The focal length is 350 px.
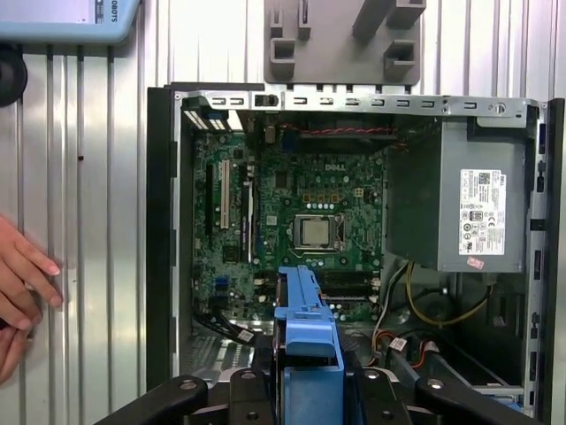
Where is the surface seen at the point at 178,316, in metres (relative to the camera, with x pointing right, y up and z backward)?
(-0.090, -0.086, -0.303)

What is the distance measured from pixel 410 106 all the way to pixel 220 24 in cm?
30.0

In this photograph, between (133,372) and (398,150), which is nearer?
(398,150)

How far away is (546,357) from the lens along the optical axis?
0.310 metres

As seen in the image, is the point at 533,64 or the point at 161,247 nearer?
the point at 161,247

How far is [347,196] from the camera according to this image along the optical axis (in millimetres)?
458

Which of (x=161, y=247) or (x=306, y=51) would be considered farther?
(x=306, y=51)

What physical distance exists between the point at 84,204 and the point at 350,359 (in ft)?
1.490

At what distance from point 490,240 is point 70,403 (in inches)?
21.92

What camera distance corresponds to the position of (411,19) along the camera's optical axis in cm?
44.7

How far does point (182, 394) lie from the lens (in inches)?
3.98

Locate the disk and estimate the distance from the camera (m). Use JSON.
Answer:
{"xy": [309, 346], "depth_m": 0.124}

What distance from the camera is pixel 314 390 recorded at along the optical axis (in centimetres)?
12.1

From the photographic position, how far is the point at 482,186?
318mm

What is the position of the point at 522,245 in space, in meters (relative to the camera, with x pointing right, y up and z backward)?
(0.221, -0.026, -0.319)

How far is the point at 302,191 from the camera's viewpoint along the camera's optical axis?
17.99 inches

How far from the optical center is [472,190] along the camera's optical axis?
1.044 feet

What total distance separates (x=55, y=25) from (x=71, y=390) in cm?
47.4
